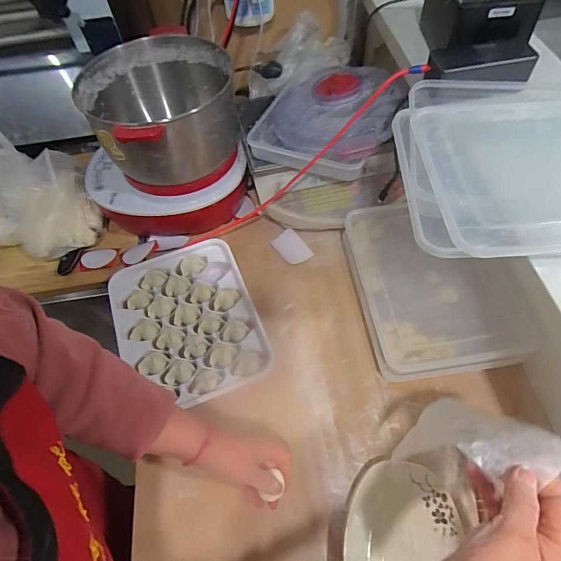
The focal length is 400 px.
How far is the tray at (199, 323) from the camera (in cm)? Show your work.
Edges: (158, 256), (214, 398)
Actual span ≈ 25.6 cm
Apparent span = √((214 - 158)² + (398 - 256)²) = 153 px
Distance = focal length × actual span / apparent span = 400 × 25.6 / 153 = 66.9 cm
